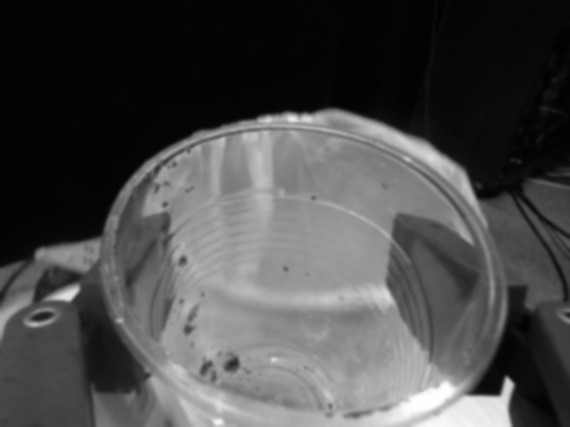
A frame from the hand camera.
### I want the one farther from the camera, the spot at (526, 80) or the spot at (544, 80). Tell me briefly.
The farther one is the spot at (544, 80).

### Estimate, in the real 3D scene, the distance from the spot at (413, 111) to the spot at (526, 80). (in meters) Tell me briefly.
roughly 0.41 m

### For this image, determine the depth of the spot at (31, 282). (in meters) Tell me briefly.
Roughly 1.15 m.

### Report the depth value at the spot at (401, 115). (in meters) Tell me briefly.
About 1.75 m from the camera.

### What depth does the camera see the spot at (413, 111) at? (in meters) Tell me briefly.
I'd estimate 1.74 m.

